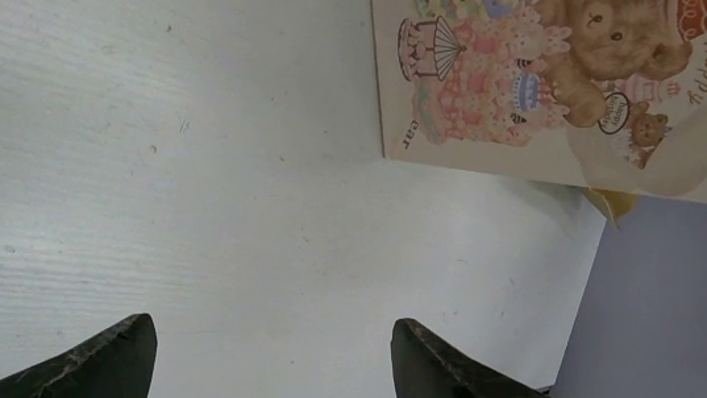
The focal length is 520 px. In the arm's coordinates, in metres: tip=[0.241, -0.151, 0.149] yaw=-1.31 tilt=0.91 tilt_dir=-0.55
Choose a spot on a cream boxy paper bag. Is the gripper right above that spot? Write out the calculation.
Cream boxy paper bag: pixel (533, 63)
Where the gripper would land: (87, 243)
Offset right in the image ≈ 0.195 m
Offset up in the image ≈ 0.082 m
Image right, in the arm's axes = (cos(yaw), sin(yaw)) = (cos(-1.31), sin(-1.31)) = (0.258, -0.966)
Image up, in the arm's axes = (-sin(yaw), cos(yaw)) = (0.966, 0.258)
Move = offset right × image right + offset up × image up = 0.195 × (0.258, -0.966) + 0.082 × (0.966, 0.258) = (0.130, -0.167) m
Goal = tip + move = (0.241, -0.151) + (0.130, -0.167) = (0.371, -0.318) m
Distance to move = √(0.130² + (-0.167)²) = 0.212 m
Lined up (within 0.02 m)? 0.212 ≥ 0.02, so no
